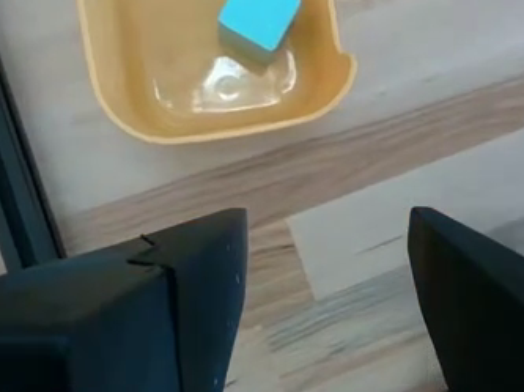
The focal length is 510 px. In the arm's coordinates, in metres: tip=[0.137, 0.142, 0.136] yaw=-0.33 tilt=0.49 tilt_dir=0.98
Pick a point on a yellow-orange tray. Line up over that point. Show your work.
Yellow-orange tray: at (128, 92)
Spot straight below the gripper: (264, 220)
Gap right in the image: about -0.064 m
Gap up in the image: about 0.060 m
Image right, in the arm's axes = (cos(yaw), sin(yaw)) = (cos(-0.33), sin(-0.33)) = (0.946, -0.324)
Image up, in the arm's axes = (-sin(yaw), cos(yaw)) = (0.324, 0.946)
Move = gap right * image right + gap up * image up = -0.064 * (0.946, -0.324) + 0.060 * (0.324, 0.946) = (-0.041, 0.077) m
New position = tip + move = (0.137, 0.142) + (-0.041, 0.077) = (0.096, 0.219) m
Length of the move = sqrt((-0.041)^2 + 0.077^2) = 0.087 m
Lined up already (within 0.02 m)? 0.087 >= 0.02, so no
